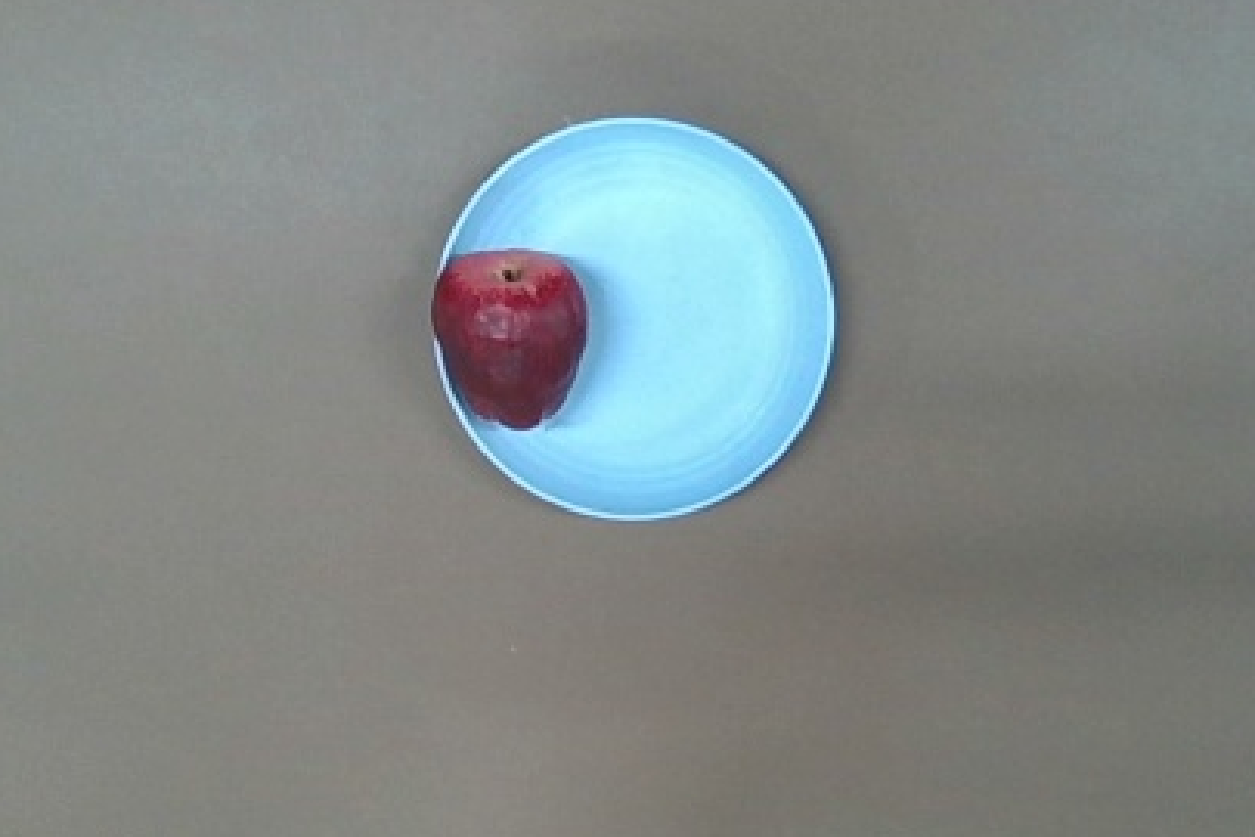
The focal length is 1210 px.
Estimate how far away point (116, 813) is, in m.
0.691
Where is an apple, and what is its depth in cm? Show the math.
Position in the image: (506, 305)
Edges: (508, 249), (508, 426)
Apparent size = 426 - 249 = 177 px
Physical size ≈ 8.5 cm
Distance = focal length * physical size / apparent size = 1210 * 8.5 / 177 = 58.1 cm
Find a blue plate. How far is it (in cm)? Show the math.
Position in the image: (698, 258)
Edges: (635, 119), (635, 519)
Apparent size = 519 - 119 = 400 px
Physical size ≈ 19.9 cm
Distance = focal length * physical size / apparent size = 1210 * 19.9 / 400 = 60.2 cm
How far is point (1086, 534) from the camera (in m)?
0.626
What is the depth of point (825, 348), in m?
0.596
